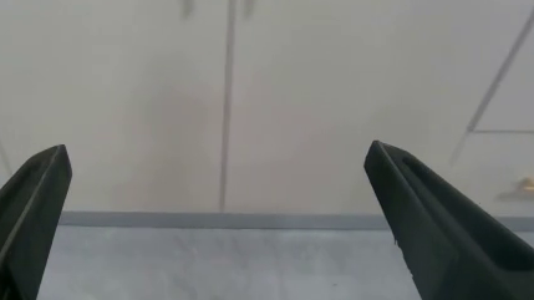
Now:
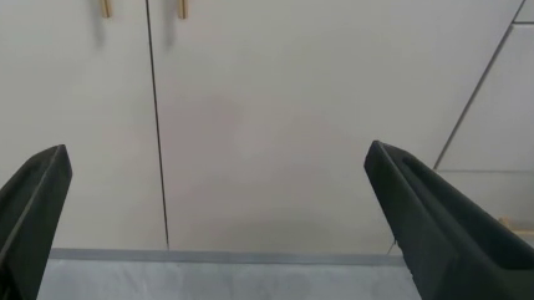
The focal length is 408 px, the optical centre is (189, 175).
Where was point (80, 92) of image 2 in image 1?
[164, 59]
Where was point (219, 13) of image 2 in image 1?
out of view
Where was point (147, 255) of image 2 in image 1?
[198, 222]
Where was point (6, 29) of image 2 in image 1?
[108, 0]
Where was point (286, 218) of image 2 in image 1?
[333, 179]
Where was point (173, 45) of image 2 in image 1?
[251, 14]
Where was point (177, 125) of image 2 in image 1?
[246, 89]
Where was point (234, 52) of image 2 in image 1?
[304, 21]
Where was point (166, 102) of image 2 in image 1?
[238, 68]
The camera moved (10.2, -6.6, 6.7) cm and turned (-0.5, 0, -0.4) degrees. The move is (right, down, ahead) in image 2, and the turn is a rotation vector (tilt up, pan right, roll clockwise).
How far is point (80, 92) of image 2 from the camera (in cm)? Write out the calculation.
Same point in image 1: (164, 59)
Lens distortion: small
Without the rotation = (164, 59) rotated by (0.5, 0, 0.4) degrees = (165, 55)
Disparity in x = 165 - 80 = 85 px
Pixels from centre = 165 - 189 = -24 px
Depth = (focal length × move right - pixels from centre × move ahead) / disparity = (408 × 10.2 - (-24) × 6.7) / 85 = (4161.6 - (-160.8)) / 85 = 4322.4 / 85 = 50.9 cm
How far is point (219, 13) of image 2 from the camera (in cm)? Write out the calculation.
Same point in image 1: out of view, so can't triangulate
Depth ≈ 43.6 cm
